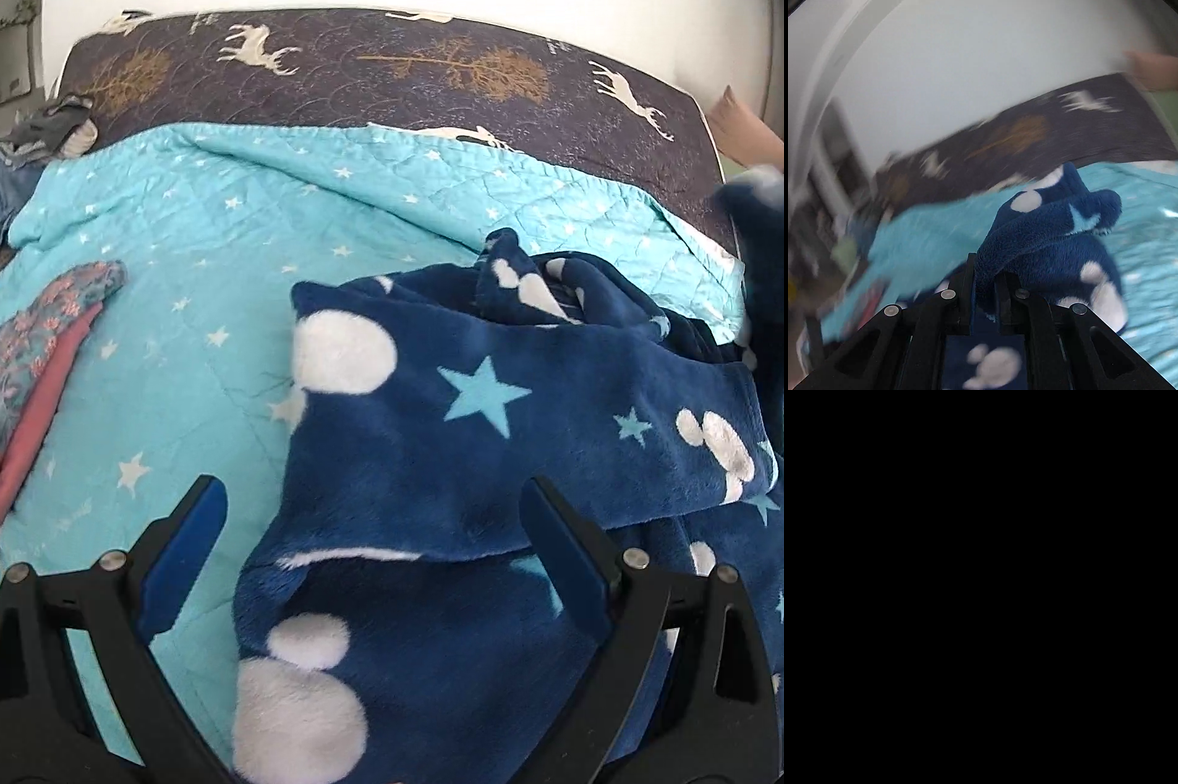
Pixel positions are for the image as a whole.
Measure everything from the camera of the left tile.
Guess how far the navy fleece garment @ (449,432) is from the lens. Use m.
Maybe 0.180 m.

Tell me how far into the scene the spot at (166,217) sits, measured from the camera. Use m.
I'd estimate 0.468 m.

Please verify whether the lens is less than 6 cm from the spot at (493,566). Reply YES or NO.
NO

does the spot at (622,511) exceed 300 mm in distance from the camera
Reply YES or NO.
NO

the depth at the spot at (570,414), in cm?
Its depth is about 18.8 cm.

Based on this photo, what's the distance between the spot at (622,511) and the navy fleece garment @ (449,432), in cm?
9.6 cm or so.

